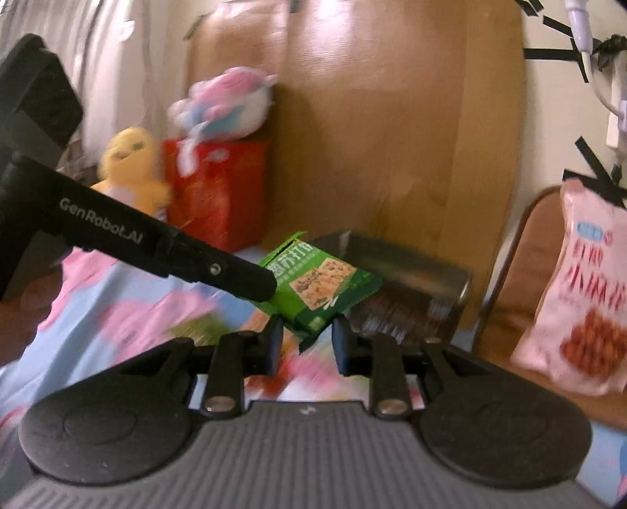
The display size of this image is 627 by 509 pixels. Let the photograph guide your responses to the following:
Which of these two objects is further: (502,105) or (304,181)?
(304,181)

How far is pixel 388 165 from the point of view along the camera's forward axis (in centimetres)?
39.9

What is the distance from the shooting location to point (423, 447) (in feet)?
0.137

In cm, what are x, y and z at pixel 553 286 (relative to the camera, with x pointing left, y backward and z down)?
(-28.8, -25.0, 3.9)

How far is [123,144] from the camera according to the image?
1.399 feet

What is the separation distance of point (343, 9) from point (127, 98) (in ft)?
2.055

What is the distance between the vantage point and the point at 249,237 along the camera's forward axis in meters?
0.532

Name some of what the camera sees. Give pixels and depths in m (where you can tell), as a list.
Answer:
- Peppa Pig bedsheet (118, 313): 0.293 m
- pink plush (223, 106): 0.396 m
- brown chair (521, 282): 0.321 m
- yellow duck plush (129, 165): 0.440 m
- red gift bag (220, 196): 0.463 m
- large pink snack bag (584, 309)

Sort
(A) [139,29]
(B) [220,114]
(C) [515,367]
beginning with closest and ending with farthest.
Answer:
1. (C) [515,367]
2. (B) [220,114]
3. (A) [139,29]

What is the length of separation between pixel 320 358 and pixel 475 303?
0.273 metres

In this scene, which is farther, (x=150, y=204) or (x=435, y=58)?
(x=150, y=204)

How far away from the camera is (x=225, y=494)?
0.107ft

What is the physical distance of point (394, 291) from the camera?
291mm

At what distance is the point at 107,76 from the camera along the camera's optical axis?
0.614 m

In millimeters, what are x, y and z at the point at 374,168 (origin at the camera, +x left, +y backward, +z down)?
(-99, -415, -125)

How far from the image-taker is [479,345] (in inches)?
12.23

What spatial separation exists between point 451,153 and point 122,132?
55.4cm

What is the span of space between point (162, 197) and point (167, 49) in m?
0.513
